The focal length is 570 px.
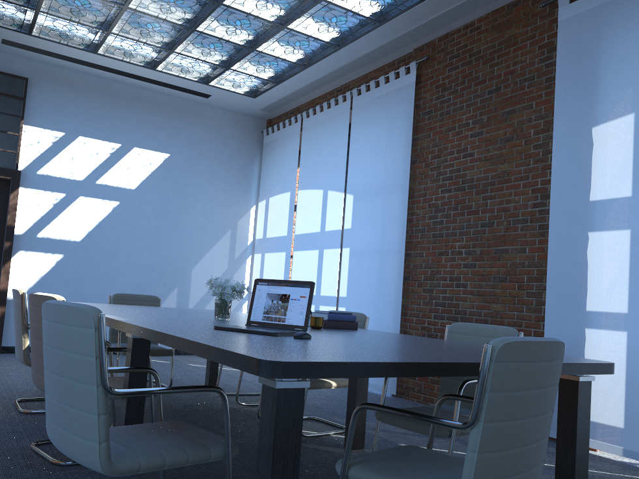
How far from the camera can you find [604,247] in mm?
4405

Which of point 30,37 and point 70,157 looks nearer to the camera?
point 30,37

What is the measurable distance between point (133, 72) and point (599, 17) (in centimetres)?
604

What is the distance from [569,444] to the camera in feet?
8.35

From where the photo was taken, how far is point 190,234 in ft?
29.7

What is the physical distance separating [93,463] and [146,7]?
5580 millimetres

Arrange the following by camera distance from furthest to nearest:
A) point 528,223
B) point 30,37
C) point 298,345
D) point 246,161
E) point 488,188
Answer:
point 246,161 → point 30,37 → point 488,188 → point 528,223 → point 298,345

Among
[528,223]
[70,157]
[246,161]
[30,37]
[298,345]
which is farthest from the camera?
[246,161]

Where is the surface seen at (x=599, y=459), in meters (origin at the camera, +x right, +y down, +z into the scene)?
(2.02, 1.59, 4.07)

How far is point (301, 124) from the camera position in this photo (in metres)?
8.92

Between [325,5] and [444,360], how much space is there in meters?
4.86

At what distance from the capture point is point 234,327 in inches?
114

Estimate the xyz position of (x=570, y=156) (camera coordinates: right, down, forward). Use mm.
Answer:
(2074, -685, 4761)

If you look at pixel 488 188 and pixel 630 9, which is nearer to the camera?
pixel 630 9

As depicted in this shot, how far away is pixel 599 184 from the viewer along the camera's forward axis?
14.8ft

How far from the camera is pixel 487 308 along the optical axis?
538 cm

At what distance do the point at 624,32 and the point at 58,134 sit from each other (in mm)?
7002

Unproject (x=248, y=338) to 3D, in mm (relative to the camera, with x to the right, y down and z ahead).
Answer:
(-306, 427, 2478)

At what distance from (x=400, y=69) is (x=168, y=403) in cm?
448

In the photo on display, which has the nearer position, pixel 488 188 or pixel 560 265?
pixel 560 265

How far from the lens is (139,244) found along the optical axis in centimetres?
862

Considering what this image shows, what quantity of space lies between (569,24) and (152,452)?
4.73 m

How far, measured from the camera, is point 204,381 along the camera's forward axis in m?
6.40
